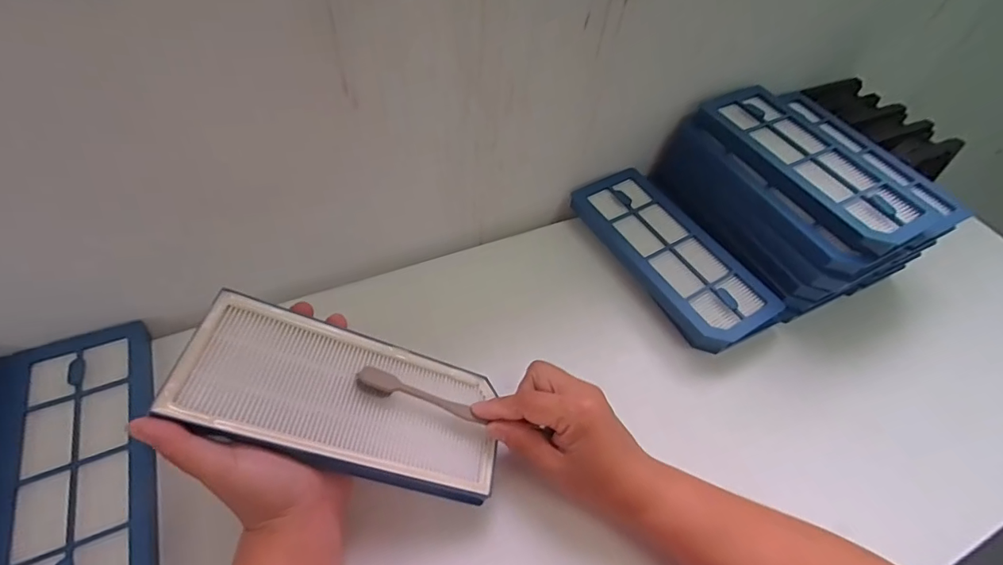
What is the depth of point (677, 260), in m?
0.44
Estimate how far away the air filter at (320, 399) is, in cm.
30.2
